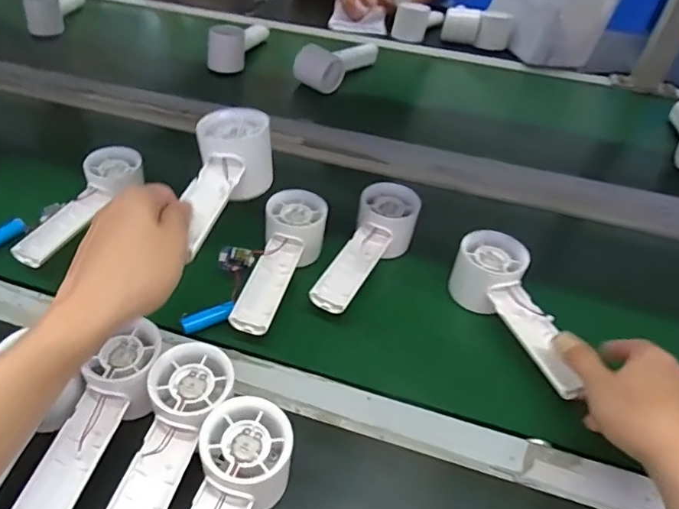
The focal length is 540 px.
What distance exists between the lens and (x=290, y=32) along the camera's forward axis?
946mm

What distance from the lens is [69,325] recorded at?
0.859ft

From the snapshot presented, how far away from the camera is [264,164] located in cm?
44.3

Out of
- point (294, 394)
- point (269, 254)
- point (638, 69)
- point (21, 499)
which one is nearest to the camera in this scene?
point (21, 499)

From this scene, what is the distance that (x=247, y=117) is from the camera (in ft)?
1.42

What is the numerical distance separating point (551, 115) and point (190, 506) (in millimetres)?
905

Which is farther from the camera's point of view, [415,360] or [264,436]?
[415,360]

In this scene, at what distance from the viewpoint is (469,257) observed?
0.50 metres

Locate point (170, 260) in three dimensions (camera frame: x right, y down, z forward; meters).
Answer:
(-0.101, 0.003, 0.311)

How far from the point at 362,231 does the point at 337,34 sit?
60.2 cm

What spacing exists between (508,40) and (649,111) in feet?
0.85

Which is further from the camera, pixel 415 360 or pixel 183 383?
pixel 415 360

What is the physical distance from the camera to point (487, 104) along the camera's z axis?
3.216 feet

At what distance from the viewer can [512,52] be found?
0.99 meters

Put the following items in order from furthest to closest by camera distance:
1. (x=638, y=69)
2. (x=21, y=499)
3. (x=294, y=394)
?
(x=638, y=69) → (x=294, y=394) → (x=21, y=499)

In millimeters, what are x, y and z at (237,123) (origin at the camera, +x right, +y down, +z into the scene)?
(-84, -107, 431)

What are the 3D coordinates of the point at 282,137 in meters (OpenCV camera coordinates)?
(-0.073, -0.146, 0.670)

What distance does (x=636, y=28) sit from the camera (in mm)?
1074

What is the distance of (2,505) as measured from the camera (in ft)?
0.99

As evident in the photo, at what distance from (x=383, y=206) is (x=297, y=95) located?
0.39 meters

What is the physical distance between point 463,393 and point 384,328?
92 mm

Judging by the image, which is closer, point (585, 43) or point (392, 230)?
point (392, 230)

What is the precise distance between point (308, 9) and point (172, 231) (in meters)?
1.18
